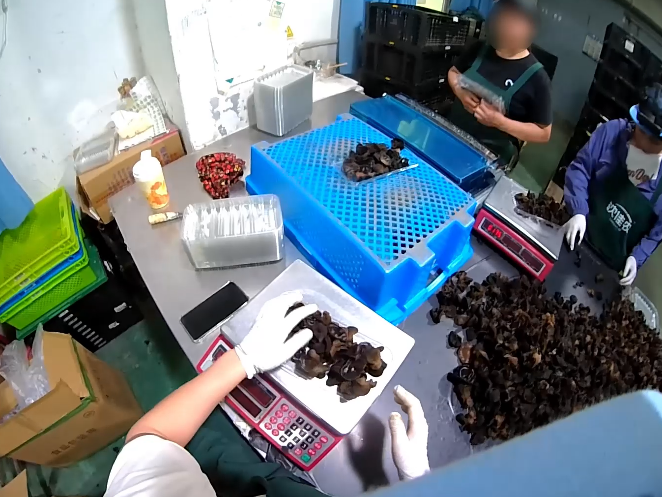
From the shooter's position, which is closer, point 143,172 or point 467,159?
point 143,172

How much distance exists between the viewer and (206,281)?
2.257 ft

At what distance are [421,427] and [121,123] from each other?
1299 mm

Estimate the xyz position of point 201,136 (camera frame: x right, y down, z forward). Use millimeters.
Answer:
(-479, -422, 1005)

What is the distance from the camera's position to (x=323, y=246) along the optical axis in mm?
698

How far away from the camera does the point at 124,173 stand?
910 mm

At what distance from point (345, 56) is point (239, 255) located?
161.0 cm

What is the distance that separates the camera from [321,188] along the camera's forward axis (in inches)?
26.80

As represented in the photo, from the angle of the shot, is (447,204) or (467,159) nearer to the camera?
(447,204)

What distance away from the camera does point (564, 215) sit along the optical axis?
2.482 ft

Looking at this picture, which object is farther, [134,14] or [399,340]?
[134,14]

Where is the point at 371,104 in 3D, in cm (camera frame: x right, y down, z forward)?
(16.0, -52.0, 100.8)

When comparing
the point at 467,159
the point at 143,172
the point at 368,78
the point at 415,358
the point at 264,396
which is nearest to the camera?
the point at 264,396

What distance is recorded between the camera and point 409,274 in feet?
1.921

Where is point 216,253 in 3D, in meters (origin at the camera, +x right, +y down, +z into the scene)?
(-0.261, 0.013, 0.658)

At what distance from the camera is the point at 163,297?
2.075 feet

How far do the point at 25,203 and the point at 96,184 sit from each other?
18.38 inches

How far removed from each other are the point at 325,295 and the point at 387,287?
0.405 feet

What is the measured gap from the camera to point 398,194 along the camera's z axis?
0.687 metres

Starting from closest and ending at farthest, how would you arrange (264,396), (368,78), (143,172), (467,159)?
(264,396), (143,172), (467,159), (368,78)

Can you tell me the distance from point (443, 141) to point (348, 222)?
499mm

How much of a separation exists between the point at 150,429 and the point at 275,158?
0.663 meters

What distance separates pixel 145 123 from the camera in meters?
0.946
